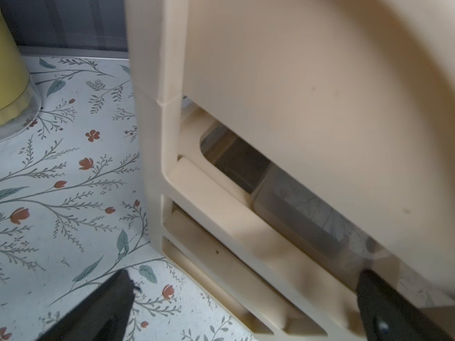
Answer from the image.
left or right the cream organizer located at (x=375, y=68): Right
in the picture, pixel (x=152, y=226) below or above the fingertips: Above
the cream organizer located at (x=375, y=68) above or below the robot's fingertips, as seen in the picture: Above
